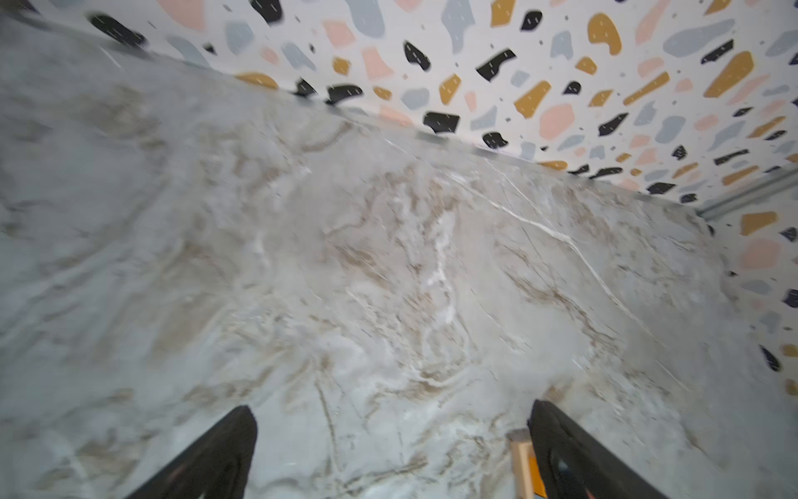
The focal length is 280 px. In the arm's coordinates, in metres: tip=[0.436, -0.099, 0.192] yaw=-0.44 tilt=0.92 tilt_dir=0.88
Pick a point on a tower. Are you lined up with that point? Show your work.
Tower: pixel (520, 458)
Spot straight below the gripper: (330, 408)
Gap right in the picture ≈ 0.190 m
Gap up in the picture ≈ -0.045 m
Picture right, in the arm's axes = (cos(yaw), sin(yaw)) = (cos(-0.44), sin(-0.44)) = (0.905, -0.426)
Picture up, in the arm's axes = (-sin(yaw), cos(yaw)) = (0.426, 0.905)
Move = gap right × picture right + gap up × picture up = 0.190 × (0.905, -0.426) + (-0.045) × (0.426, 0.905) = (0.153, -0.122) m
New position = tip + move = (0.436, -0.099) + (0.153, -0.122) = (0.589, -0.221) m
Distance to move = √(0.153² + (-0.122)²) = 0.196 m
Lined up (within 0.02 m)? 0.196 ≥ 0.02, so no
